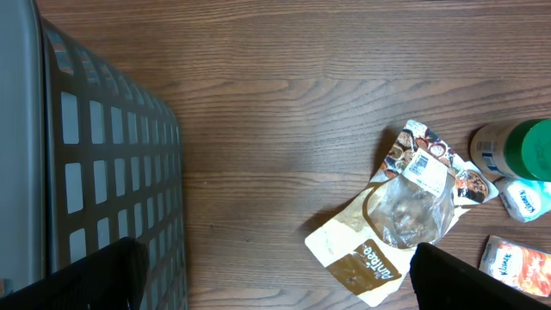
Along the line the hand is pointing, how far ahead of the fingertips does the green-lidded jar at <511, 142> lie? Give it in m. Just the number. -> 0.199
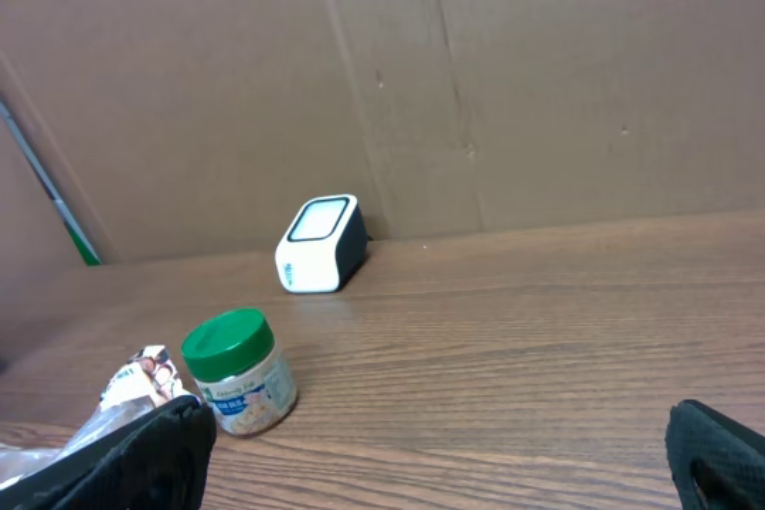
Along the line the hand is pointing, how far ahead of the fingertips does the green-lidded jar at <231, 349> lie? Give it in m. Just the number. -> 0.208
